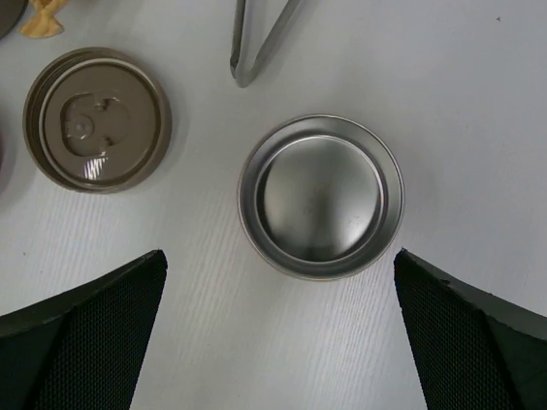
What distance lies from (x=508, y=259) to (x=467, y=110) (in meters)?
0.121

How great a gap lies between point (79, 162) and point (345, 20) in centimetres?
24.2

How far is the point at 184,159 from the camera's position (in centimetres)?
31.1

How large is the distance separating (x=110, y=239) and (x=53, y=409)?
25.1cm

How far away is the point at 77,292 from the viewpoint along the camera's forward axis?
0.335 feet

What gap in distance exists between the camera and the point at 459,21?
29.3cm

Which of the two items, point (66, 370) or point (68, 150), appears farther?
point (68, 150)

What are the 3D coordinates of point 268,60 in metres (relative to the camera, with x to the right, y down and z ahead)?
(-0.004, -0.116, 0.306)

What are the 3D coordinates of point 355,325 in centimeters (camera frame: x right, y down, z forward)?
(6.5, 9.5, 29.6)

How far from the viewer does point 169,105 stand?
1.018 ft

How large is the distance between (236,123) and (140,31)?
112mm

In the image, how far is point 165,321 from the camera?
30.9 centimetres

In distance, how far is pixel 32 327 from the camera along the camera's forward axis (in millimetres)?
78

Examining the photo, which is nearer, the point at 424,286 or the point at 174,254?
the point at 424,286

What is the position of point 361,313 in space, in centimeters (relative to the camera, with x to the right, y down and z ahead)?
(6.9, 8.5, 29.6)

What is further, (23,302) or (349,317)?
(23,302)

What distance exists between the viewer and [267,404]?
30.1cm

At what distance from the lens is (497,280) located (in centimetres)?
28.7

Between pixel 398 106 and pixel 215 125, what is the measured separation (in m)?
0.146

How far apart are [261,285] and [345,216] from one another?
0.283 ft

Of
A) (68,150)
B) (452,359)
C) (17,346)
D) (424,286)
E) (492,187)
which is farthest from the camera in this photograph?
(68,150)

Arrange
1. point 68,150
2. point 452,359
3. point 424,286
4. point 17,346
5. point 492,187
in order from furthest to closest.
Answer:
point 68,150 > point 492,187 > point 424,286 > point 452,359 > point 17,346

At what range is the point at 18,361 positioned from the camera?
0.069m
